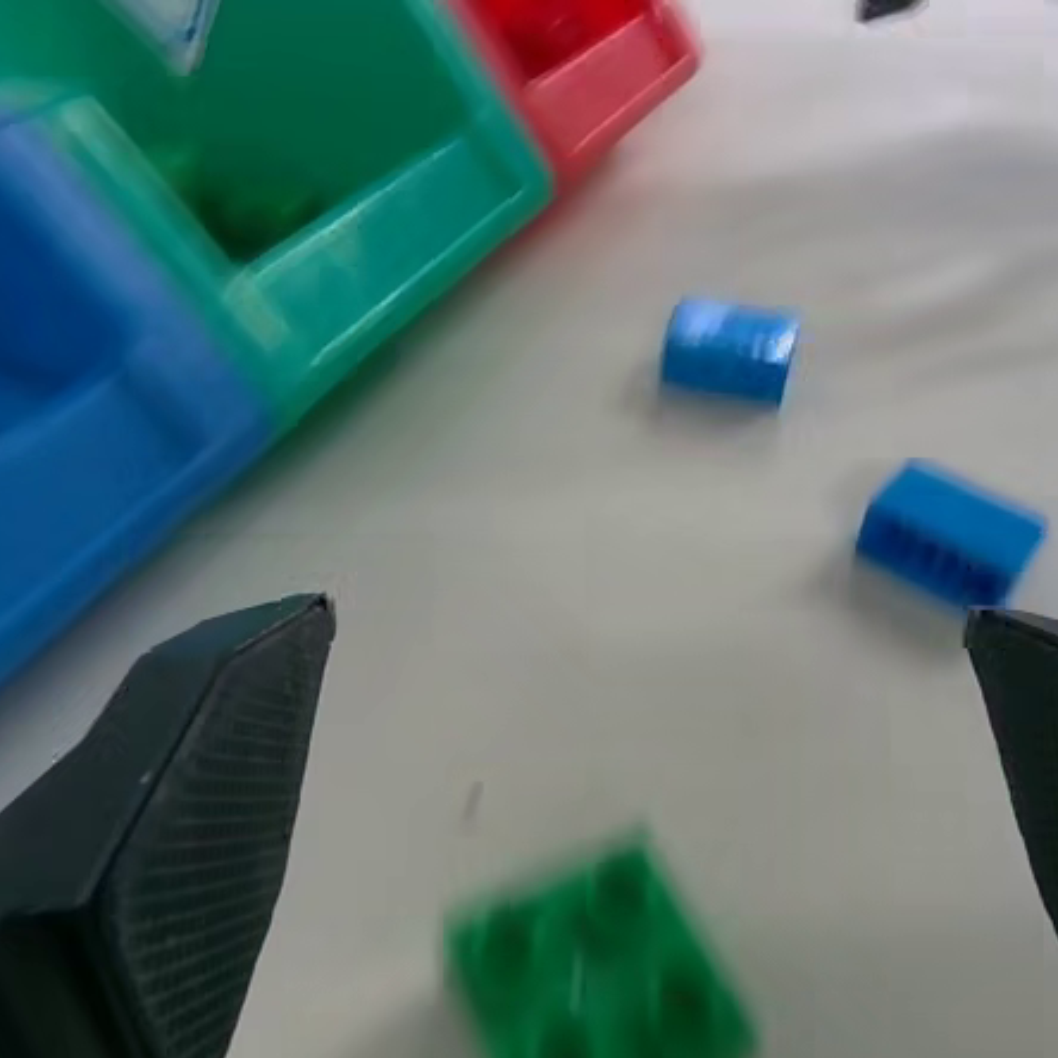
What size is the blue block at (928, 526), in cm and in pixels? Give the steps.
Actual size ≈ 3.1 cm
Endpoints: (873, 498), (1020, 572)
Size in the image = sqrt((1020 - 873)^2 + (572 - 498)^2) = 165 px
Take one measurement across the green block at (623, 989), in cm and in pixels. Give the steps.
Actual size ≈ 2.9 cm
Endpoints: (487, 1050), (712, 950)
Size in the image = sqrt((712 - 487)^2 + (1050 - 950)^2) = 246 px
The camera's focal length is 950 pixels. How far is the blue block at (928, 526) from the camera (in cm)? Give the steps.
Depth = focal length * actual size / size in the image = 950 * 3.1 / 165 = 17.8 cm
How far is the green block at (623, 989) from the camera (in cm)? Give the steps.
Depth = focal length * actual size / size in the image = 950 * 2.9 / 246 = 11.2 cm
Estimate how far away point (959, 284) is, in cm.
26.9
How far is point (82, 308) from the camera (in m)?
0.166
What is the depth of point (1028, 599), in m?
0.179
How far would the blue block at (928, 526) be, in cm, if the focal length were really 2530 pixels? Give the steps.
Depth = focal length * actual size / size in the image = 2530 * 3.1 / 165 = 47.5 cm
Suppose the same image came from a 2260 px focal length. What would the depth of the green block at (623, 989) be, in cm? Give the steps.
Depth = focal length * actual size / size in the image = 2260 * 2.9 / 246 = 26.6 cm
